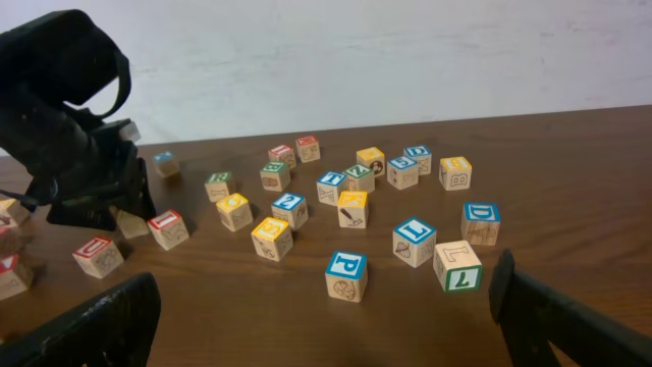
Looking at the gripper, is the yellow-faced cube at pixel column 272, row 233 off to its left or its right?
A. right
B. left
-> B
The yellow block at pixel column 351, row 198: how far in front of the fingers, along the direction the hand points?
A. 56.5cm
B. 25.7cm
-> B
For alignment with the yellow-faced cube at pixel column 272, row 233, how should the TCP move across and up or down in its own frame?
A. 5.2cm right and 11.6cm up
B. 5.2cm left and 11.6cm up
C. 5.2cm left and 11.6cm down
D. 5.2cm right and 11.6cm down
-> C
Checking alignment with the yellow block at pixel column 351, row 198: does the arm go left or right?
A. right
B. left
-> A
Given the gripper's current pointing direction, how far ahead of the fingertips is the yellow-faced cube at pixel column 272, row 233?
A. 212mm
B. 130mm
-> A
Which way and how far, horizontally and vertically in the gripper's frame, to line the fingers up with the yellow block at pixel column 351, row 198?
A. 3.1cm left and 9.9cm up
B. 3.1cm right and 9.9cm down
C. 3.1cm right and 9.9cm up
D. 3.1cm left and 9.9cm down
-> B
